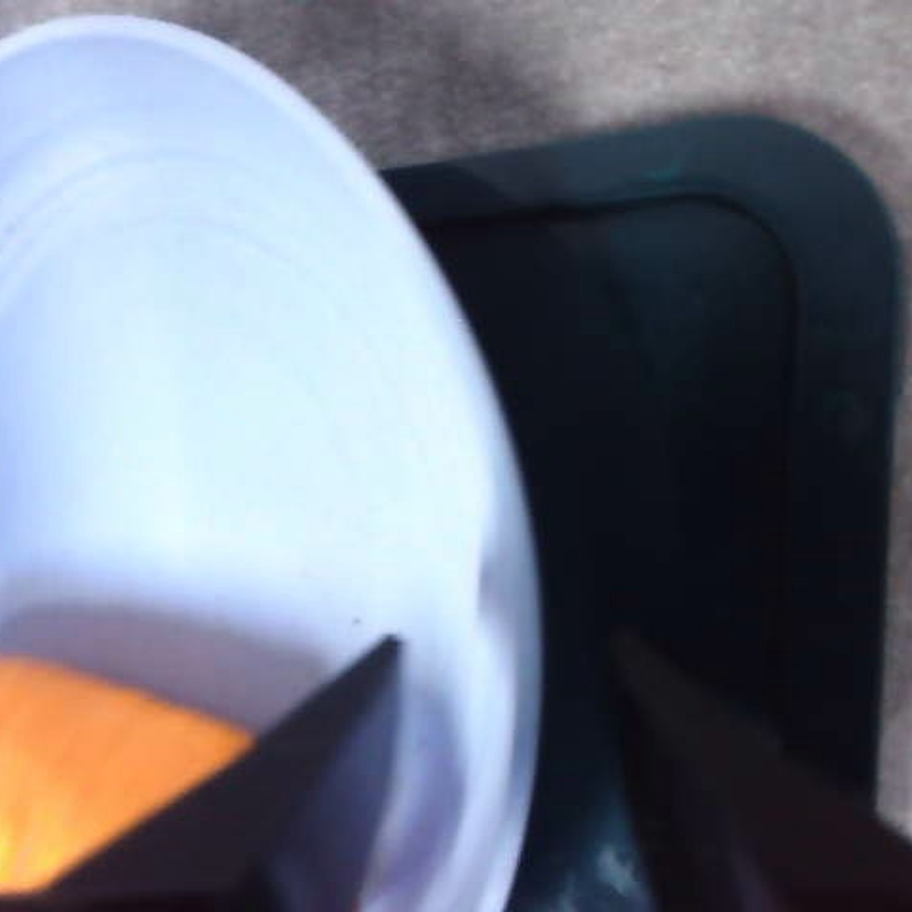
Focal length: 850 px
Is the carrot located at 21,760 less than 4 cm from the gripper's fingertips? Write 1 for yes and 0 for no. 0
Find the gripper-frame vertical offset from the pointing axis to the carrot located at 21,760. down 3.3 cm
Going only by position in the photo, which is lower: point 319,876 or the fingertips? point 319,876
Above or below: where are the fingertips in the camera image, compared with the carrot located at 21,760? above
